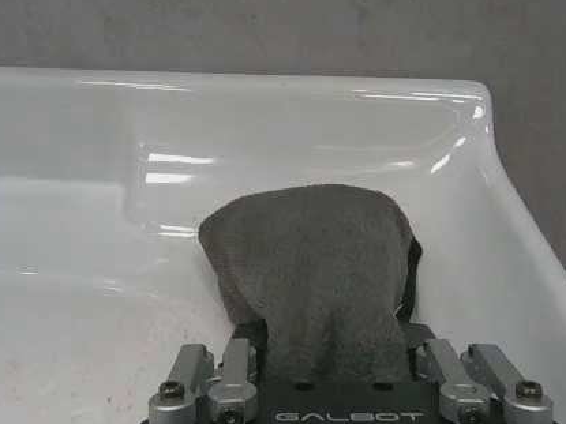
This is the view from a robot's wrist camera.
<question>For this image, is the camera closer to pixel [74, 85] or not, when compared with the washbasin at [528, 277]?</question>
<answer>Nope</answer>
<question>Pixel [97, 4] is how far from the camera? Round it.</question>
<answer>33 cm</answer>
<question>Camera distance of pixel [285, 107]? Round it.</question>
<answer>33 cm</answer>
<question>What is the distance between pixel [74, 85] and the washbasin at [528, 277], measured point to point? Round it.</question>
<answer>28 cm</answer>
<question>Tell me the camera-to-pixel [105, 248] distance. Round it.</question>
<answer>31 cm</answer>
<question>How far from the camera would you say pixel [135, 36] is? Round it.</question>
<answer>34 cm</answer>
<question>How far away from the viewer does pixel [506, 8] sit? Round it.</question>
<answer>31 cm</answer>
